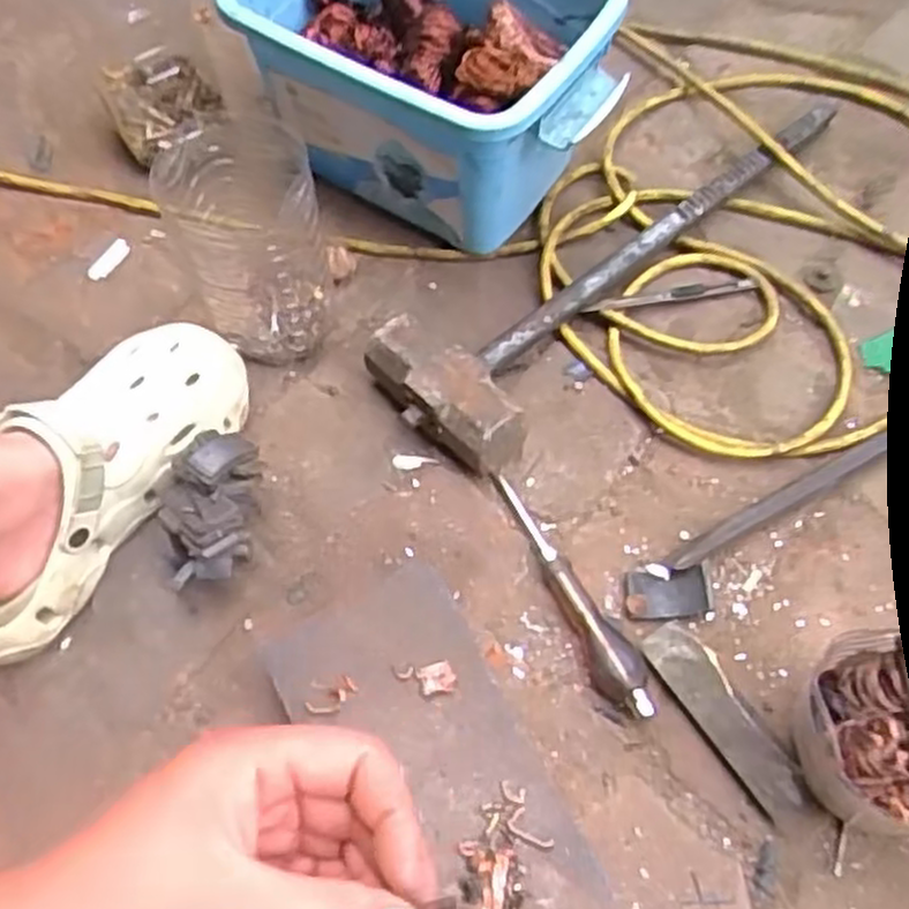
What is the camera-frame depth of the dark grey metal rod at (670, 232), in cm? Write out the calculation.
Edges: (485, 366), (834, 106)
Real span parallel to the image plane ≈ 35.6 cm
Span in the image = √((834 - 485)² + (366 - 106)²) = 435 px
Focal length ≈ 880 px
Distance from the camera = focal length × real span / span in the image = 880 × 35.6 / 435 = 72.0 cm
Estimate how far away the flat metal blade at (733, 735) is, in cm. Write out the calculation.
Edges: (658, 626), (797, 812)
Real span parallel to the image plane ≈ 14.5 cm
Span in the image = √((797 - 658)² + (812 - 626)²) = 232 px
Distance from the camera = focal length × real span / span in the image = 880 × 14.5 / 232 = 55.0 cm
